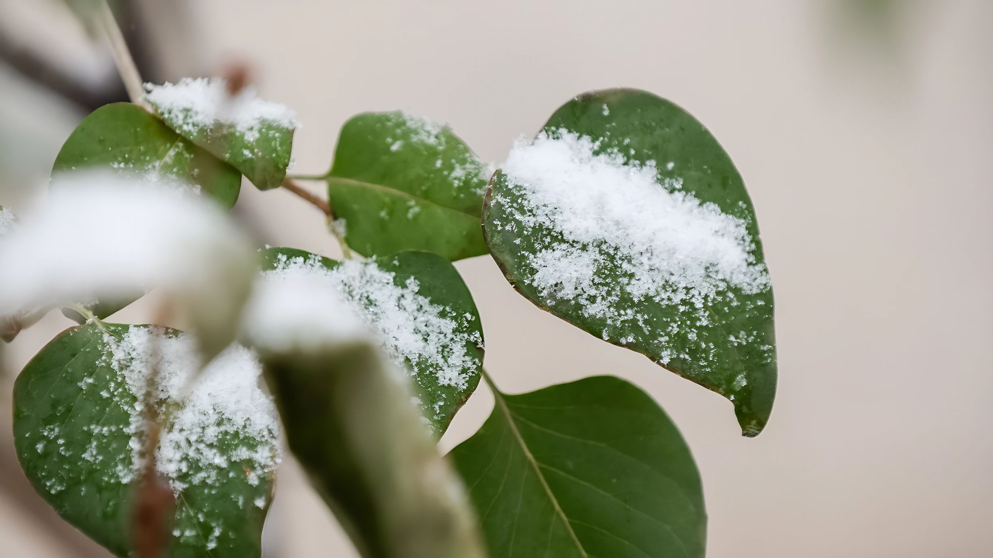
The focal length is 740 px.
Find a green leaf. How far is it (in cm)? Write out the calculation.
Position in the image: (617, 271)
Opposite edges: (546, 125), (770, 411)
Apparent span = √((770 - 546)² + (411 - 125)²) = 363 px
Actual span ≈ 5.9 cm
Depth = focal length × actual span / apparent span = 740 × 5.9 / 363 = 12.0 cm
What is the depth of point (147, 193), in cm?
12.8
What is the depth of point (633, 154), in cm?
12.8
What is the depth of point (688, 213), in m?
0.12
